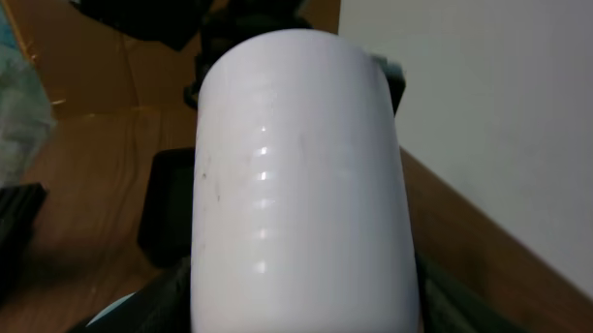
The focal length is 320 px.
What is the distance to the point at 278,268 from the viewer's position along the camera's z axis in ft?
0.22

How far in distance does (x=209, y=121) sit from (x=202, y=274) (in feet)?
0.14

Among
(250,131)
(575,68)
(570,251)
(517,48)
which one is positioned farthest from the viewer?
(517,48)

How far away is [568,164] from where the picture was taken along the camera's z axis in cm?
40.8

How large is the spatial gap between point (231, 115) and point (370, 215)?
46mm

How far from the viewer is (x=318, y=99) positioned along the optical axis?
83 mm

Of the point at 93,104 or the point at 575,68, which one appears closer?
the point at 575,68

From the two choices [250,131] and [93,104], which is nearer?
[250,131]

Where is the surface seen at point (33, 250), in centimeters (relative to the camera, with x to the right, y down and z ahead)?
(-38.6, 12.3, 45.5)

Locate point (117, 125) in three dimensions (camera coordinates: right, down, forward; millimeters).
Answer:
(-468, -108, 818)

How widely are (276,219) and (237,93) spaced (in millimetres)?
39

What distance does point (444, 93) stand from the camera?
0.60 meters

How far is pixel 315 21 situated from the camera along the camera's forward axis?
923 millimetres

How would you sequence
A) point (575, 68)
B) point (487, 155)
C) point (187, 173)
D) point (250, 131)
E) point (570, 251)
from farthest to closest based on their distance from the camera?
point (187, 173)
point (487, 155)
point (570, 251)
point (575, 68)
point (250, 131)

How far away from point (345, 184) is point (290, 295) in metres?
0.03

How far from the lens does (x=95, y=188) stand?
0.58m

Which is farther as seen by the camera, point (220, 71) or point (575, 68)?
point (575, 68)

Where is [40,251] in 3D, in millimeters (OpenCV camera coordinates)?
(-376, 125, 456)

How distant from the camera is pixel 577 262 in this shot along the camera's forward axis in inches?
16.36

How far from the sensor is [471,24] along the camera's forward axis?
20.58 inches

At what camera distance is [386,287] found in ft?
0.23

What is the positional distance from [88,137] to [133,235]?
405mm

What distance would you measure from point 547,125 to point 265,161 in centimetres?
49.9
